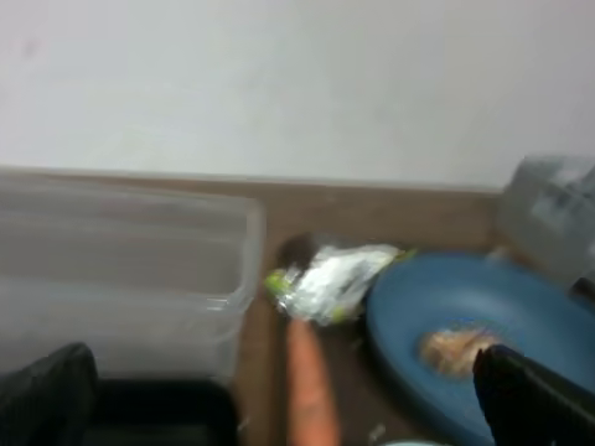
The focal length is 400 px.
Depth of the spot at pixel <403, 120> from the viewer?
about 62.2cm
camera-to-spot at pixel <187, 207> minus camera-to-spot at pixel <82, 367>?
about 23.9cm
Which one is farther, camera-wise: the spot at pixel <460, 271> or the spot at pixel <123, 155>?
the spot at pixel <123, 155>
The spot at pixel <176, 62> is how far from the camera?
about 52.7cm
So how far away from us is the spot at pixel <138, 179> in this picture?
about 58.2cm
